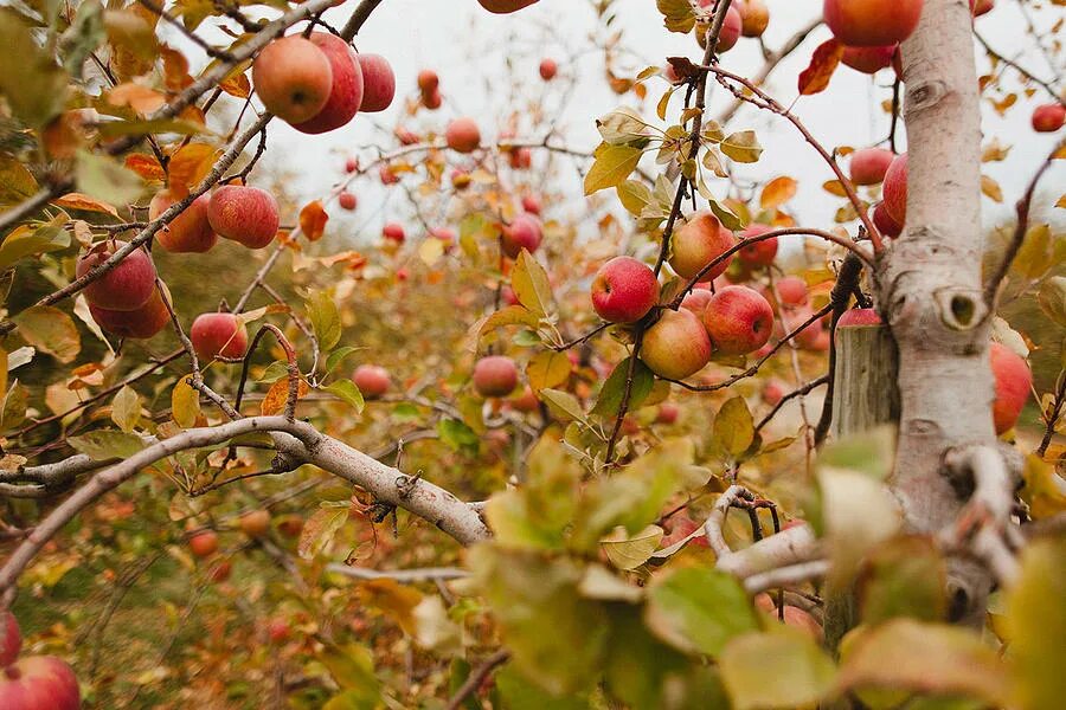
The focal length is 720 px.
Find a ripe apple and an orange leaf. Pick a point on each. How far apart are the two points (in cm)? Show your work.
Ripe apple: pixel (339, 88), depth ≈ 55.2 cm
Orange leaf: pixel (84, 204), depth ≈ 64.7 cm
Difference across the image ≈ 26.6 cm
Depth difference = 64.7 − 55.2 = 9.5 cm
Total distance = √(difference across the image² + depth difference²) = √(26.6² + 9.5²) = 28.2 cm
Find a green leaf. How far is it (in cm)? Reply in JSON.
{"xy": [699, 610], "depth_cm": 30.8}
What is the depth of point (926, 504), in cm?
38.5
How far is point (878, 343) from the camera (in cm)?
44.2
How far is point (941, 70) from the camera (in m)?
0.481
